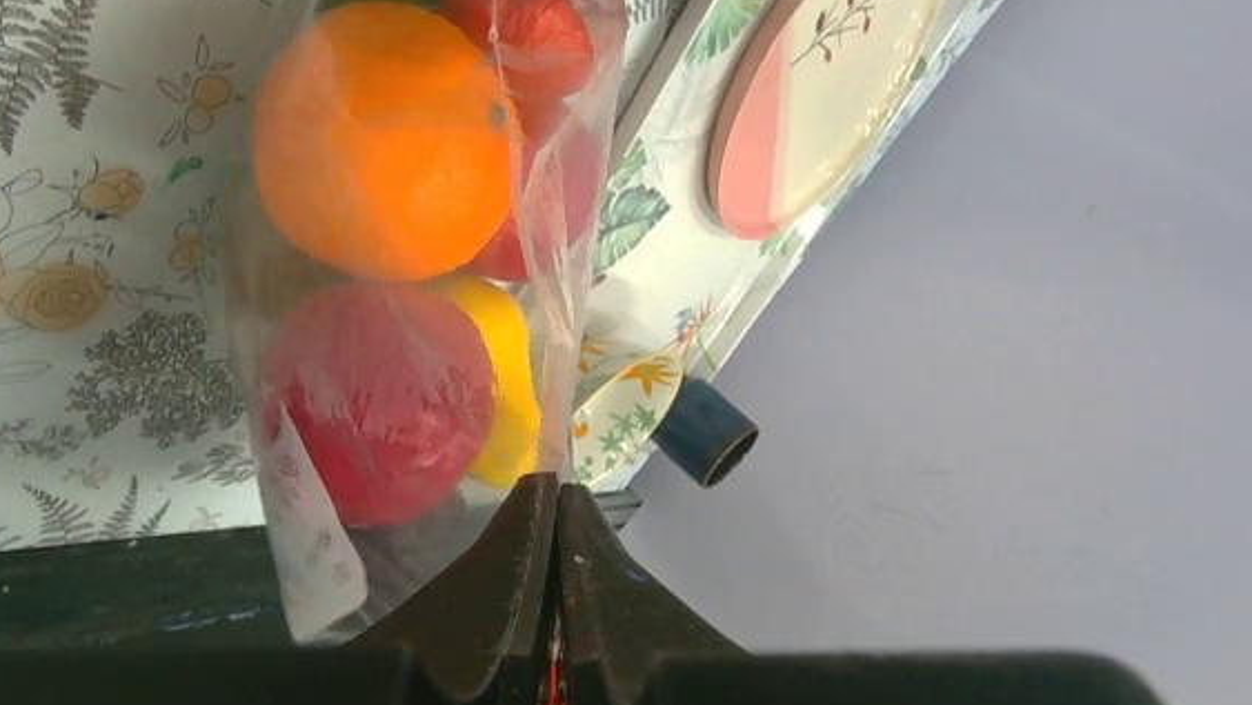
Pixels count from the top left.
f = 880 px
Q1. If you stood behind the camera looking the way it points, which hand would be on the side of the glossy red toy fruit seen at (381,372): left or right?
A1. left

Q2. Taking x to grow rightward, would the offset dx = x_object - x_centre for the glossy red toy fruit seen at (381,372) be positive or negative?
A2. negative

